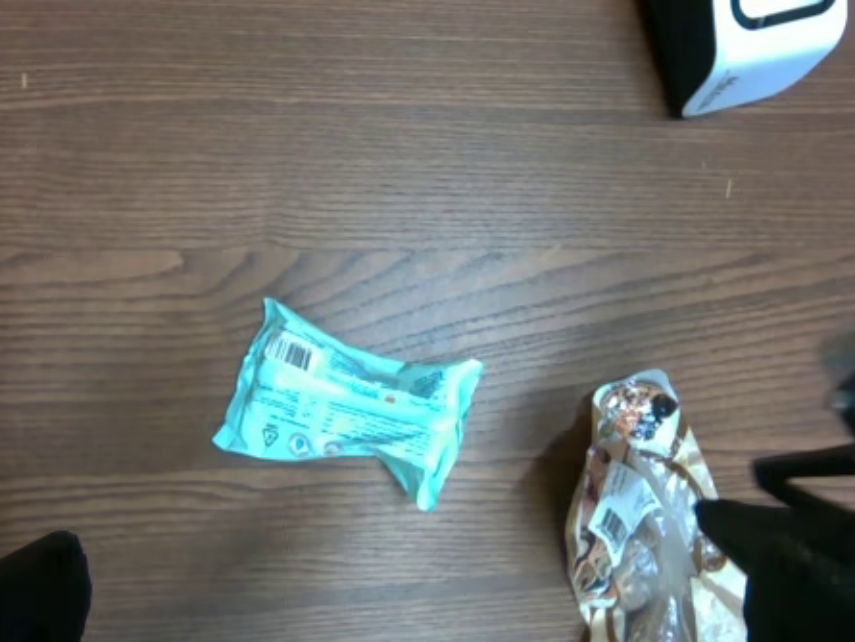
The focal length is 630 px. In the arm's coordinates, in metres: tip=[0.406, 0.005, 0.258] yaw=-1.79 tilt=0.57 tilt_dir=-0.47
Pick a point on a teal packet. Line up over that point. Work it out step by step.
Teal packet: pixel (331, 400)
Spot straight below the gripper: (333, 454)
Error right in the image: about -0.002 m
Error up in the image: about 0.029 m
Image right, in the arm's axes = (cos(yaw), sin(yaw)) = (cos(-1.79), sin(-1.79)) = (-0.217, -0.976)
Image up, in the arm's axes = (-sin(yaw), cos(yaw)) = (0.976, -0.217)
Move = error right * image right + error up * image up = -0.002 * (-0.217, -0.976) + 0.029 * (0.976, -0.217) = (0.029, -0.004) m
Target = tip + move = (0.406, 0.005) + (0.029, -0.004) = (0.435, 0.001) m
Length of the move = sqrt(0.029^2 + (-0.004)^2) = 0.029 m
Lined up already (within 0.02 m)? 0.029 >= 0.02, so no
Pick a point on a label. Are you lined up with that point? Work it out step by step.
Label: pixel (629, 500)
Spot straight below the gripper: (333, 454)
Error right in the image: about 0.162 m
Error up in the image: about -0.024 m
Image right, in the arm's axes = (cos(yaw), sin(yaw)) = (cos(-1.79), sin(-1.79)) = (-0.217, -0.976)
Image up, in the arm's axes = (-sin(yaw), cos(yaw)) = (0.976, -0.217)
Move = error right * image right + error up * image up = 0.162 * (-0.217, -0.976) + (-0.024) * (0.976, -0.217) = (-0.059, -0.153) m
Target = tip + move = (0.406, 0.005) + (-0.059, -0.153) = (0.347, -0.148) m
Length of the move = sqrt((-0.059)^2 + (-0.153)^2) = 0.164 m
Lined up (within 0.02 m)? 0.164 >= 0.02, so no
